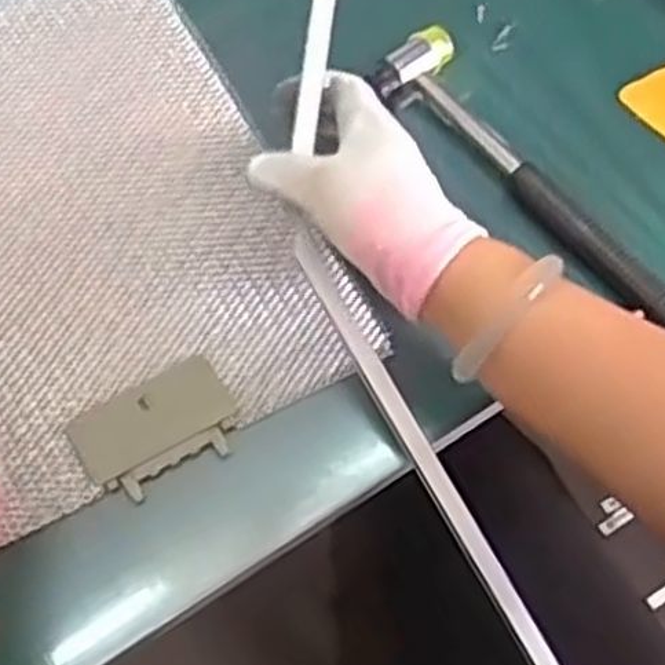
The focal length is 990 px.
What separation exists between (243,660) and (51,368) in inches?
29.27

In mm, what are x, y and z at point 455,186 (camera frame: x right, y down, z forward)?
(76, -90, 637)

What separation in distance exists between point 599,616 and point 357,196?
0.351 m

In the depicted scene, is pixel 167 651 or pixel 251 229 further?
pixel 167 651

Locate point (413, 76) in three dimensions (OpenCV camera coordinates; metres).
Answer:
(0.050, -0.157, 0.638)

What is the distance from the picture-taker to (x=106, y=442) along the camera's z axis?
0.523 m

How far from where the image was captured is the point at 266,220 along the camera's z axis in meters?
0.589

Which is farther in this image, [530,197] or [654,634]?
[654,634]

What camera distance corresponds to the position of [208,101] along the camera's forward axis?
0.624 m

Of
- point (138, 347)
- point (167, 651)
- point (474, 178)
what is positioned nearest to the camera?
point (138, 347)

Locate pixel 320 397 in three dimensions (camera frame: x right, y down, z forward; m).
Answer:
(-0.007, 0.037, 0.551)

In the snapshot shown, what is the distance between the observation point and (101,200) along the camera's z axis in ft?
1.958

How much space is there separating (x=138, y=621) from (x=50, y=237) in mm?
234

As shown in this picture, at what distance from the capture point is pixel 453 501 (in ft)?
1.717

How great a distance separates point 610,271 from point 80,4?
37.3cm

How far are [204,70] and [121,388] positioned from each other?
21.6 centimetres

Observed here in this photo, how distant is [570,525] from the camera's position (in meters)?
0.680

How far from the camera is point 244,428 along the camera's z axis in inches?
21.16

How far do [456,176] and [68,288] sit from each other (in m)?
0.248

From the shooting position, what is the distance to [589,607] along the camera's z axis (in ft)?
2.156

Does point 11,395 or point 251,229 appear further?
point 251,229

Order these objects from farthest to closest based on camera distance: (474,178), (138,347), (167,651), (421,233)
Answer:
1. (167,651)
2. (474,178)
3. (138,347)
4. (421,233)

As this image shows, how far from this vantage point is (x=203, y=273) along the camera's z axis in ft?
1.884
